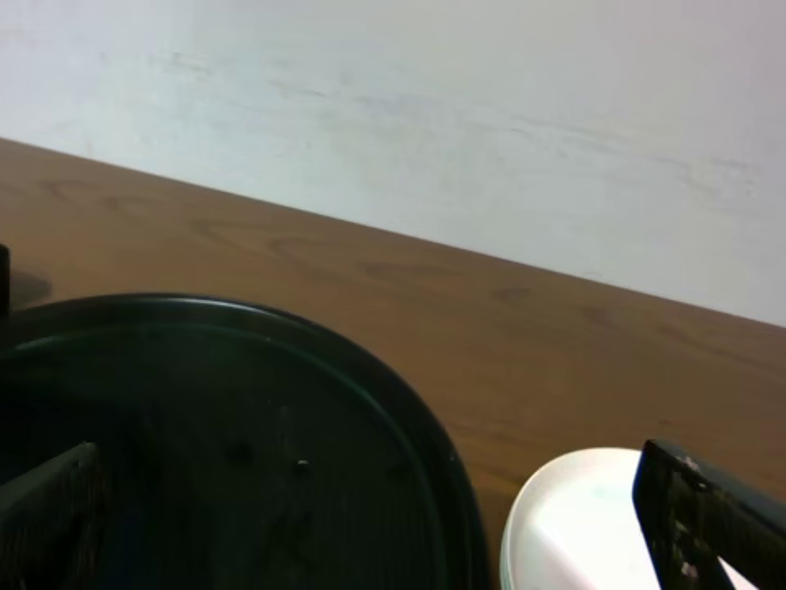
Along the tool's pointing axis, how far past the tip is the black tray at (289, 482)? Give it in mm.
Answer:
Looks like 162 mm.
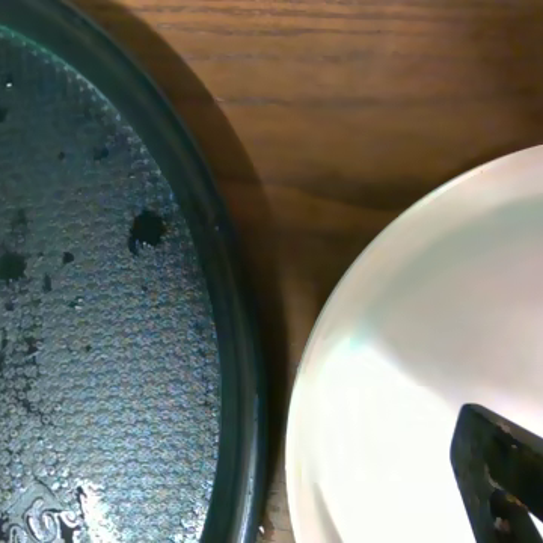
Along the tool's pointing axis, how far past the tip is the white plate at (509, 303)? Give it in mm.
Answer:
Looks like 69 mm.
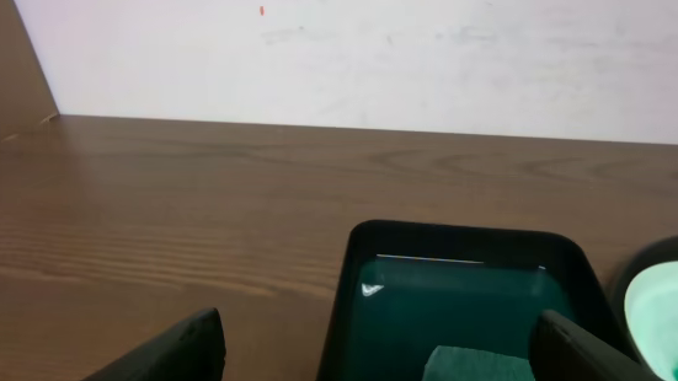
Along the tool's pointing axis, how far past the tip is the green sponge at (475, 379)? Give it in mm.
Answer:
Looks like 84 mm.
